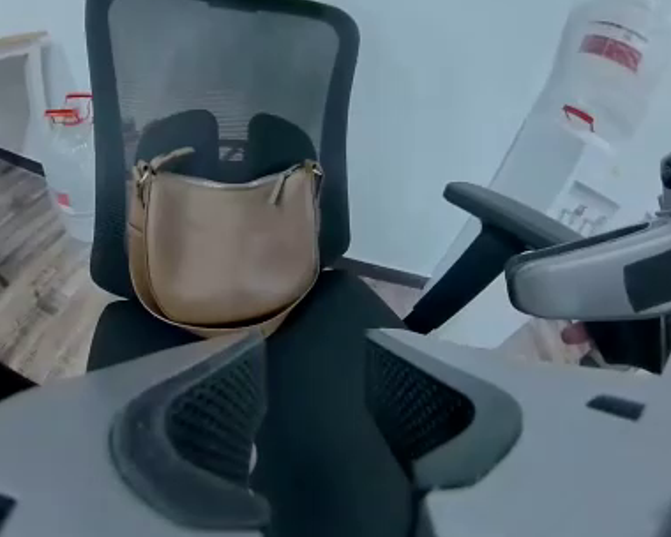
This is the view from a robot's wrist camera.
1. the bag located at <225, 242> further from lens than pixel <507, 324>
no
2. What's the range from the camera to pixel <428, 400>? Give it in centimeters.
About 8.5 cm.
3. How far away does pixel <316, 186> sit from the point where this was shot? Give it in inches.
Roughly 15.9 in from the viewpoint.
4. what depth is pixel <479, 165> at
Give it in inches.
That's 31.0 in.
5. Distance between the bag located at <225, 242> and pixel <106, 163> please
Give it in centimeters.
Close to 21.5 cm.
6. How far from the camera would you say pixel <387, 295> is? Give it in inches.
Its depth is about 43.9 in.
